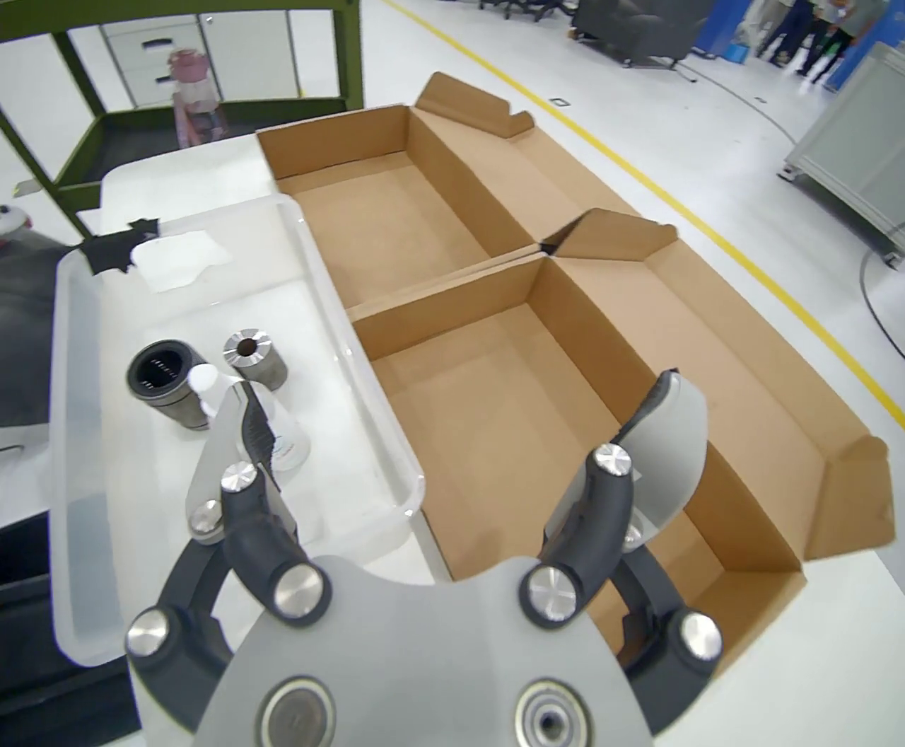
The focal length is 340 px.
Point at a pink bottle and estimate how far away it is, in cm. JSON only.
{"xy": [199, 117], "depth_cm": 73.3}
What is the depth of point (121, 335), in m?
0.329
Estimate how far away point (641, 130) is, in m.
2.031
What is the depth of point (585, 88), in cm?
227.8
